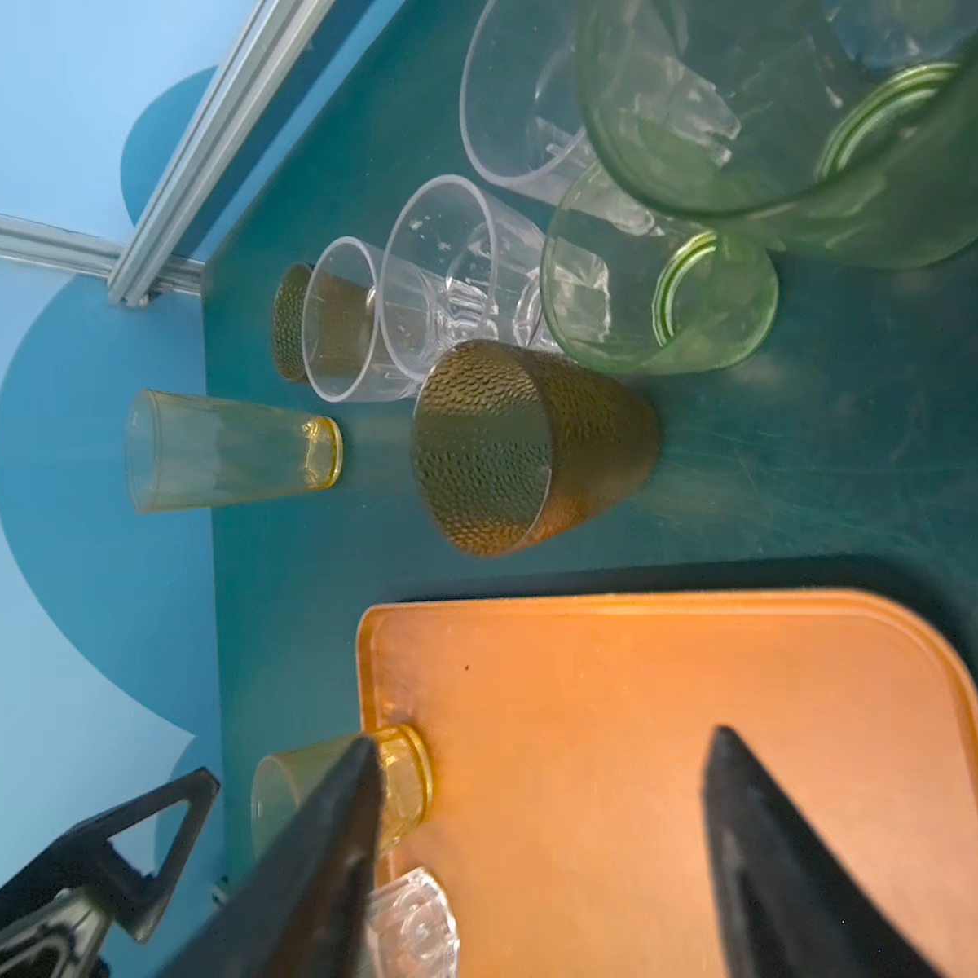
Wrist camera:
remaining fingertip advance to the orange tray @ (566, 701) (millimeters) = 146
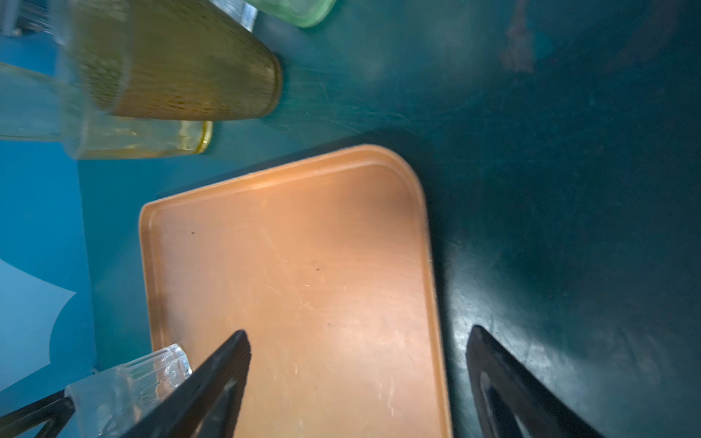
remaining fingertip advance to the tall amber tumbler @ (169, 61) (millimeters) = 76
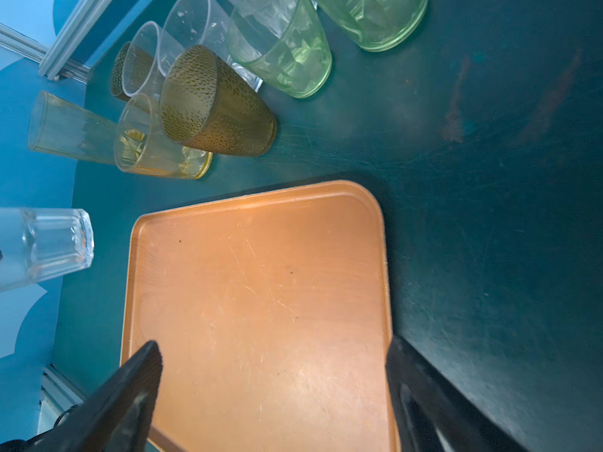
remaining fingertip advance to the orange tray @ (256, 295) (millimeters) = 130
